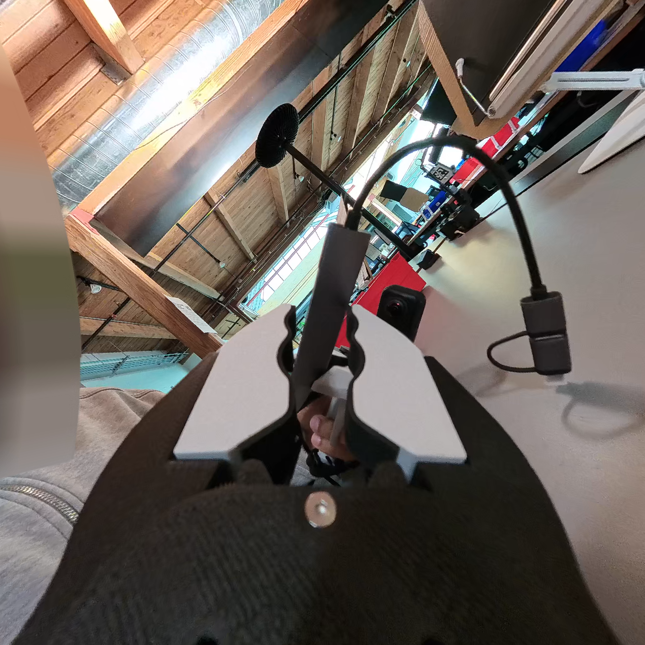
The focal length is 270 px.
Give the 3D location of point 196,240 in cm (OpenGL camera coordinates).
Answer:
(-211.7, 138.2, -455.3)

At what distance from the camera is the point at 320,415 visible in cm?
24.5

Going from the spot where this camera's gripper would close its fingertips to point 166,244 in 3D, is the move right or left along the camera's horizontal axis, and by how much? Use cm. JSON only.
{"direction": "left", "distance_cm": 232.3}

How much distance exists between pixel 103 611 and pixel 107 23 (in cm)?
279.0

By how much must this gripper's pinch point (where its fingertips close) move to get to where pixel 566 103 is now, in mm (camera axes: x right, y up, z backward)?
(1253, 1113, -1241)

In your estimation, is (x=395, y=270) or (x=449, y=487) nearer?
(x=449, y=487)

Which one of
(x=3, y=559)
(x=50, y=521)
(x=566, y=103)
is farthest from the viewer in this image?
(x=566, y=103)

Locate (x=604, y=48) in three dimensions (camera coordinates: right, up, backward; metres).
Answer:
(1.163, 1.131, -1.117)

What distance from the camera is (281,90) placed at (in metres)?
2.423

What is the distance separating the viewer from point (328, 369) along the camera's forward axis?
0.171 m

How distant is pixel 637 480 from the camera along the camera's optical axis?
10.2cm

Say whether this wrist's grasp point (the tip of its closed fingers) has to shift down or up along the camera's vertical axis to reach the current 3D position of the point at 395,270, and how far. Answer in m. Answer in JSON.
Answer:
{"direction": "up", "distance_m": 0.114}

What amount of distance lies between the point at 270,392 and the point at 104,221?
9.762ft

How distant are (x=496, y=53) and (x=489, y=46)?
13 mm

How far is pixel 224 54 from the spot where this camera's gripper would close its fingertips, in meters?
2.711

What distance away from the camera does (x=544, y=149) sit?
1712 millimetres

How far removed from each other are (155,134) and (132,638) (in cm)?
298.4

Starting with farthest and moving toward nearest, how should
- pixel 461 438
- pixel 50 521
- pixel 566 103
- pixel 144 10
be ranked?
pixel 144 10, pixel 566 103, pixel 50 521, pixel 461 438

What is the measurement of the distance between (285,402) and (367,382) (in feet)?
0.085

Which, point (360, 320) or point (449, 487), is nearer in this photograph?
point (449, 487)

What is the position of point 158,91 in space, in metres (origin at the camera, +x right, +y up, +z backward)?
(-1.082, 1.525, -1.787)

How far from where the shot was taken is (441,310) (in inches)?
16.97

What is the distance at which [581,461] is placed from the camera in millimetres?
121

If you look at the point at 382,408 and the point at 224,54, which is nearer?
the point at 382,408

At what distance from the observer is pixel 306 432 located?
0.273 m

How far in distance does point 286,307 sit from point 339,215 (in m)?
1.523

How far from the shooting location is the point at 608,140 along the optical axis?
0.343 m
